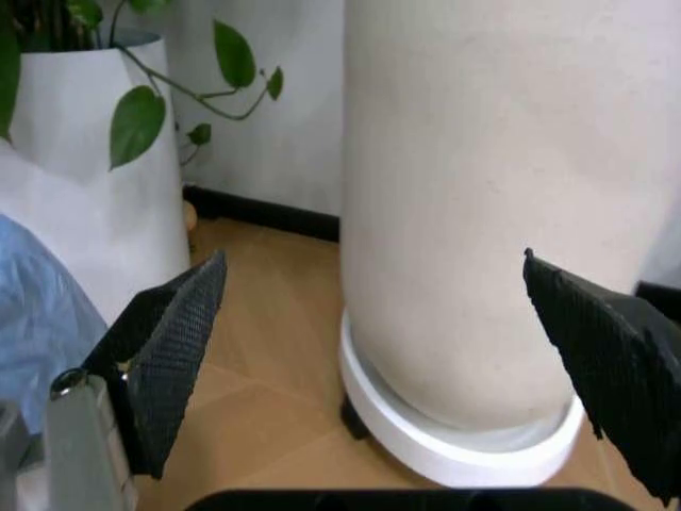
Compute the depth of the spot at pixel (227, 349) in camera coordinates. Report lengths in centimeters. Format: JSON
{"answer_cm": 68.5}
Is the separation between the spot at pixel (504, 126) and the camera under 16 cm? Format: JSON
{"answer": false}
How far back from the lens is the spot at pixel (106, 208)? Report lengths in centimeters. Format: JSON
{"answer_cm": 57.2}
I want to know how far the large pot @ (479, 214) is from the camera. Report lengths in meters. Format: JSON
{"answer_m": 0.304}
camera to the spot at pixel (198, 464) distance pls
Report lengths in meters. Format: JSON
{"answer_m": 0.519}
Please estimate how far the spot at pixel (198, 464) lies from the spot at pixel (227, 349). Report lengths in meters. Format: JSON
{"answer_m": 0.193}
